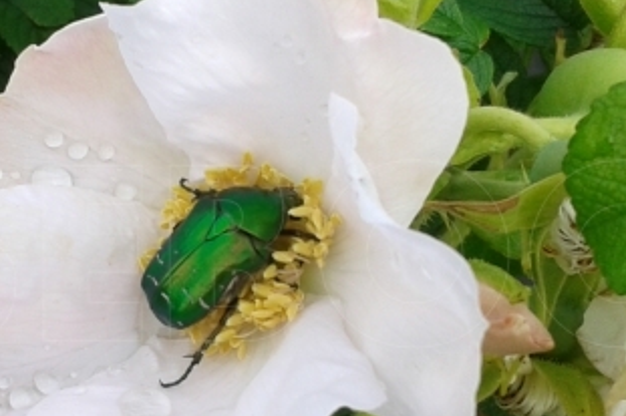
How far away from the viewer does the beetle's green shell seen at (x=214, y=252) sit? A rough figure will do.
169 mm.
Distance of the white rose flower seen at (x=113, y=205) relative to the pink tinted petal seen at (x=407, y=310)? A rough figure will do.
40 mm.
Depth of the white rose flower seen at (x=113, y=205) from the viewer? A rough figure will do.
178 mm.
